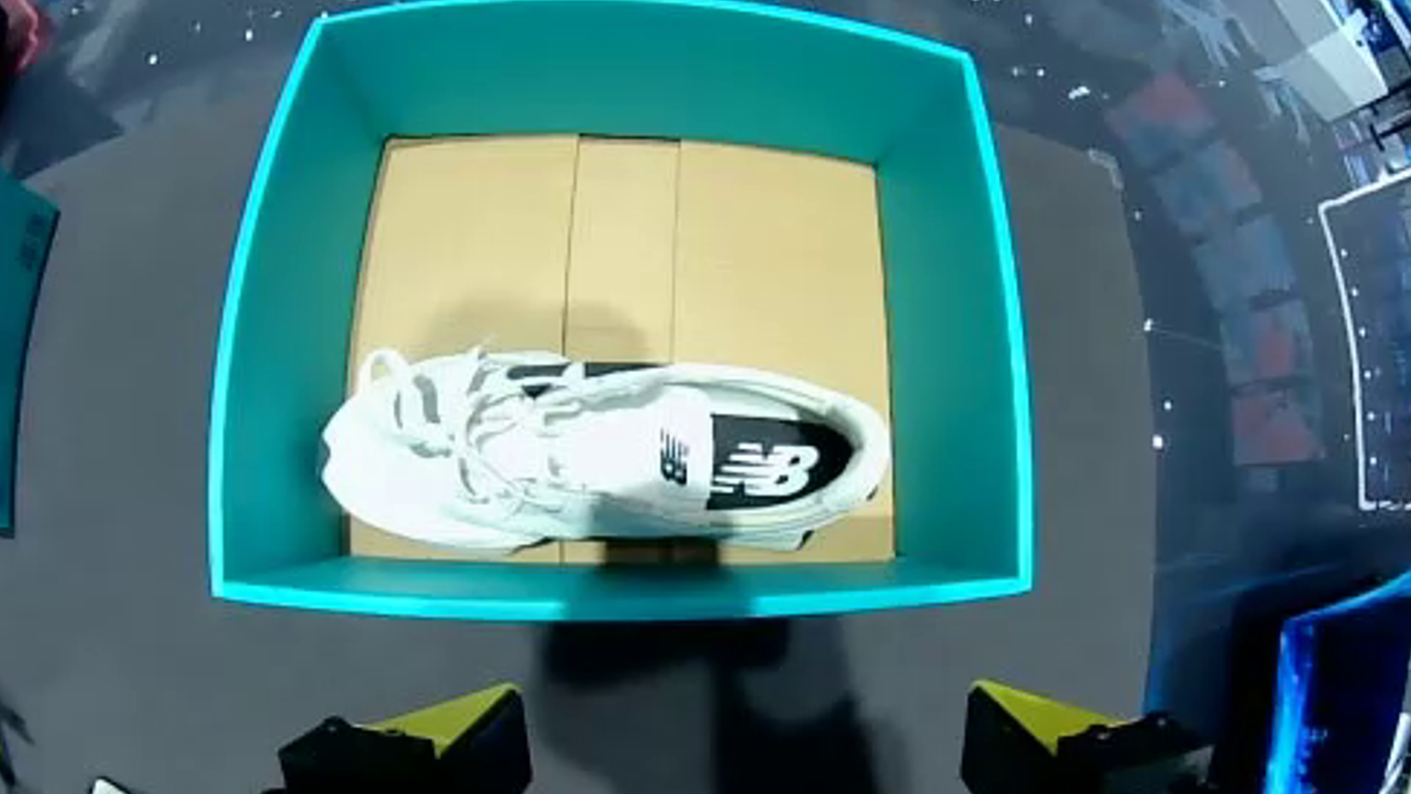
<question>Could a parallel gripper set to 12 centimeters close around the white shoe at (604, 462)?</question>
<answer>yep</answer>
<question>Measure how far the white shoe at (604, 462) and the teal shoebox at (618, 15) are from each other.</question>
<answer>It's about 23.3 centimeters.</answer>
